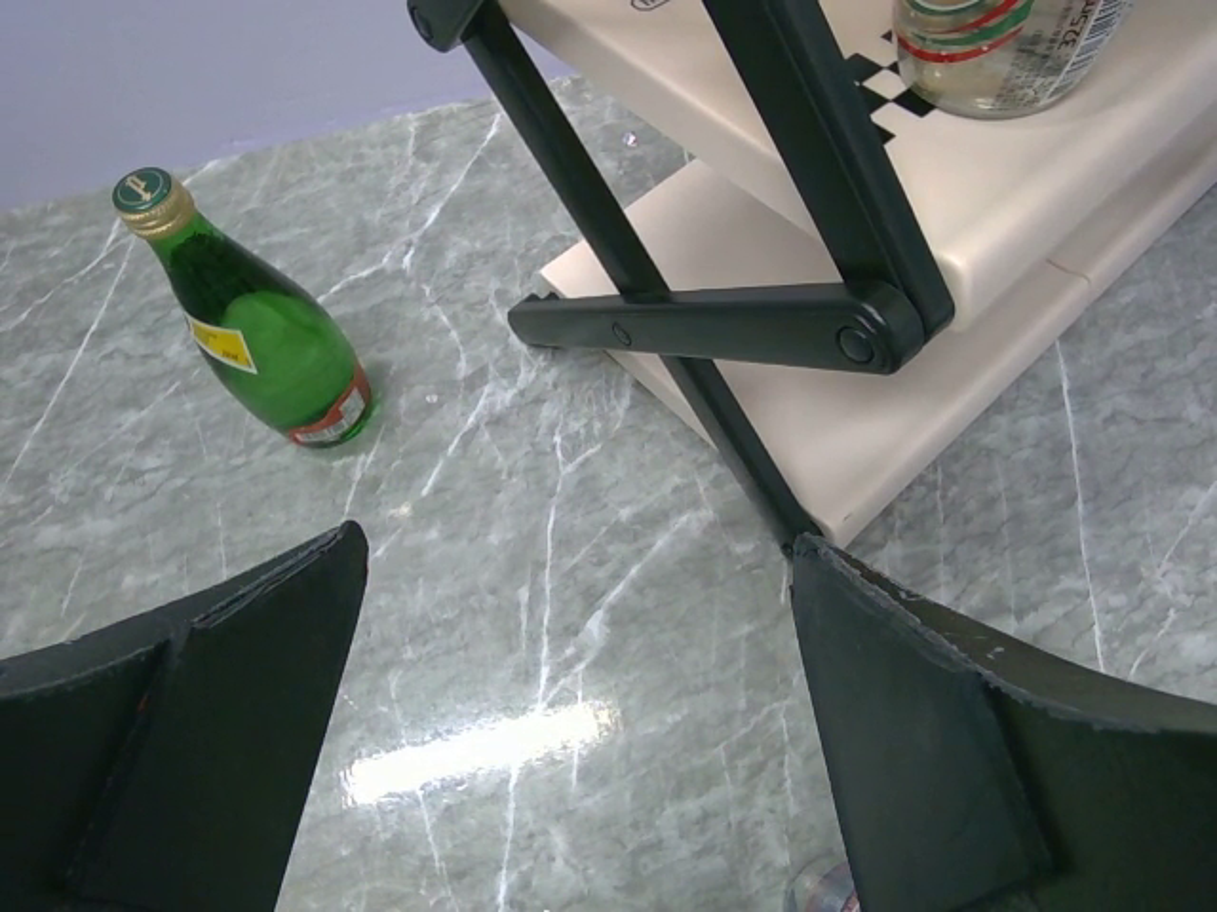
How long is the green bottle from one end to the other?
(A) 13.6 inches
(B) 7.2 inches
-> B
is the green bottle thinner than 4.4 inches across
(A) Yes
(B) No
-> A
